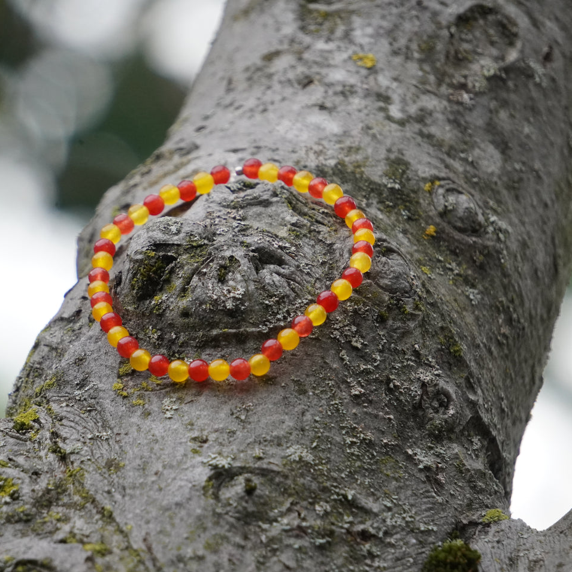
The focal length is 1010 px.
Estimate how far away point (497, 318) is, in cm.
23.8
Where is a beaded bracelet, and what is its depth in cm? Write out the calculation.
Pixel: (269, 345)
Opposite edges: (93, 314), (371, 223)
Apparent span = √((371 - 93)² + (314 - 223)²) = 293 px
Real span ≈ 6.4 cm
Distance from the camera = focal length × real span / apparent span = 1010 × 6.4 / 293 = 22.1 cm
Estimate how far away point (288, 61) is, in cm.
27.5
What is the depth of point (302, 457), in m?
0.19
